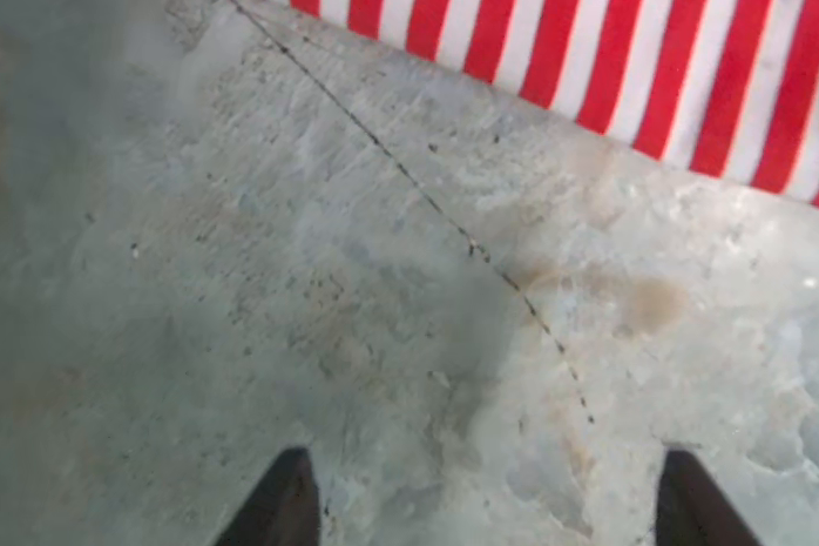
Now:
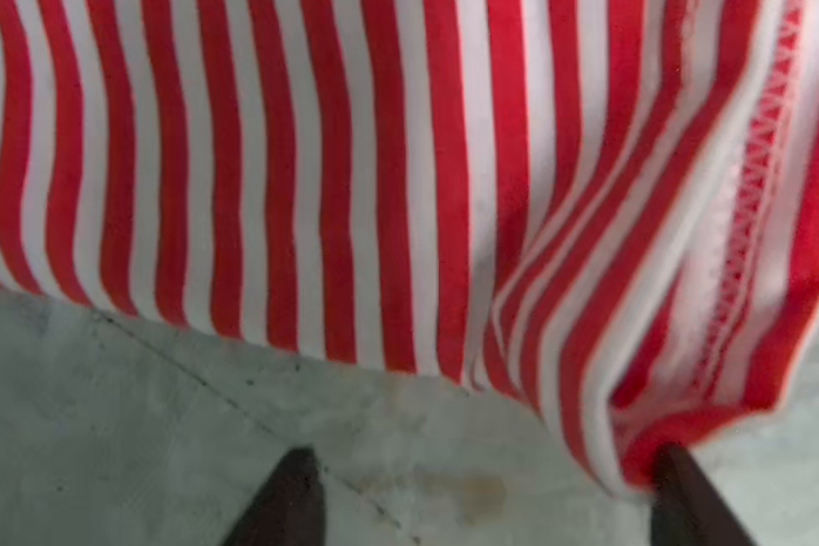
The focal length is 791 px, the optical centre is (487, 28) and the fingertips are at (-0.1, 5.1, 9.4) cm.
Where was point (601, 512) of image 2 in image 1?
[766, 335]
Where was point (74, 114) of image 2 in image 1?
out of view
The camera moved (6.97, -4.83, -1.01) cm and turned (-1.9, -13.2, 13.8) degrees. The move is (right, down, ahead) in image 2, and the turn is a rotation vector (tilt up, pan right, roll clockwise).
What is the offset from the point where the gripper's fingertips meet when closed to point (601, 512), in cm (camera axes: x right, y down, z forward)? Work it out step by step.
Match in image 1: (766, 335)
Lens distortion: small
With the camera's turn undone = (766, 335) rotated by (1.9, 13.2, -13.8) degrees = (1061, 236)
Disparity in x = 1061 - 601 = 460 px
Pixels from centre = 1061 - 487 = 574 px
Depth = (focal length * move right - pixels from centre * move ahead) / disparity = (791 * 6.97 - 574 * (-1.01)) / 460 = (5513.27 - (-579.74)) / 460 = 6093.01 / 460 = 13.2 cm
Right of the camera: about 1.9 cm
Down from the camera: about 7.5 cm
Offset = (right, down, depth) - fingertips = (1.9, 7.5, 13.2) - (-0.1, 5.1, 9.4) = (2.0, 2.4, 3.8) cm
Between the fingers? no
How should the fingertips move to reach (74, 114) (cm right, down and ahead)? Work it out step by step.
Match in image 1: out of view, so can't triangulate
Estimated depth: about 13.1 cm
Right of the camera = (x - centre x) * depth / focal length = (74 - 487) * 13.1 / 791 = -6.8 cm
Down from the camera = (y - centre y) * depth / focal length = (114 - 28) * 13.1 / 791 = 1.4 cm
Offset = (right, down, depth) - fingertips = (-6.8, 1.4, 13.1) - (-0.1, 5.1, 9.4) = (-6.7, -3.7, 3.7) cm
Between the fingers? no
